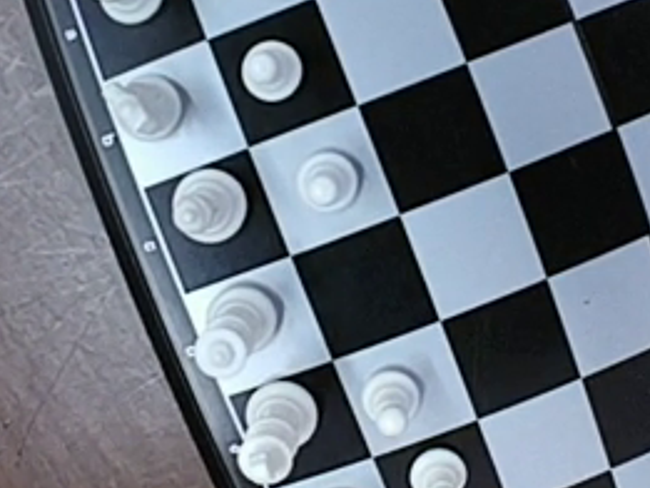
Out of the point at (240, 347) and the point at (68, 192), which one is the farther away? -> The point at (68, 192) is more distant.
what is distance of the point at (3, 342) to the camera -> It's 25.6 cm away.
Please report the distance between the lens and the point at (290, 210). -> The point at (290, 210) sits about 22.8 cm away.
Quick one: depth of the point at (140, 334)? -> About 25.3 cm.
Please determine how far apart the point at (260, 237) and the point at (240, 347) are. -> approx 4.4 cm
